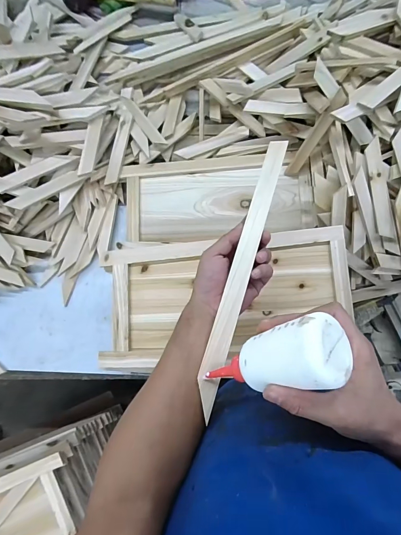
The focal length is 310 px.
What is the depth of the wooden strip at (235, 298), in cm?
41.9
